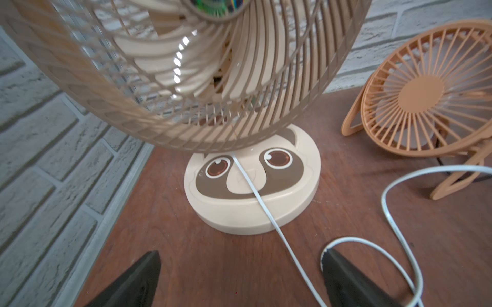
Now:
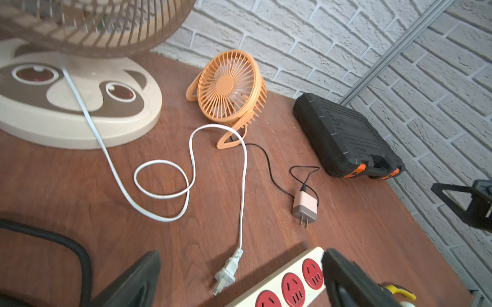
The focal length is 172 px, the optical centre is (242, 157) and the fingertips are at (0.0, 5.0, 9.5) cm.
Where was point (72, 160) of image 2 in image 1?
[255, 249]
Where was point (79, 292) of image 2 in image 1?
out of view
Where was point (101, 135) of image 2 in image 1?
[273, 216]
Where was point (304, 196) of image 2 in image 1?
out of view
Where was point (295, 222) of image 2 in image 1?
out of view
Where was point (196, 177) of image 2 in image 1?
[420, 264]
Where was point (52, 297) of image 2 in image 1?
out of view
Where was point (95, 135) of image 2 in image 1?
[269, 217]
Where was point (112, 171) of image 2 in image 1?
[294, 261]
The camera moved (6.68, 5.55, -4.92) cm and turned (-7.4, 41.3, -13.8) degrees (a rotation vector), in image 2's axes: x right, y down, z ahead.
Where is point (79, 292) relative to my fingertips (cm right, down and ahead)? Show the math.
Same point in image 1: out of view, so can't triangulate
Depth by eye ≈ 15.5 cm
Right of the camera ≈ -14.8 cm
Down from the camera ≈ 11.4 cm
From the fingertips = (right, down, depth) - fingertips = (-14.8, 11.4, 15.5) - (0.0, 5.0, 9.5) = (-14.8, 6.4, 6.0) cm
If I closed now, would that point be between the fingertips? no
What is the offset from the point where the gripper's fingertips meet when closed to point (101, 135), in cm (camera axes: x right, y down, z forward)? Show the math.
Same point in image 1: (273, 216)
Lens distortion: small, but non-square pixels can throw off triangulation
Depth by eye ≈ 22.5 cm
Right of the camera ≈ -18.5 cm
Down from the camera ≈ -2.7 cm
From the fingertips = (right, down, depth) - fingertips = (-18.5, -2.7, 22.5) - (0.0, 5.0, 9.5) = (-18.5, -7.7, 13.0) cm
If I closed now, would that point be between the fingertips? no
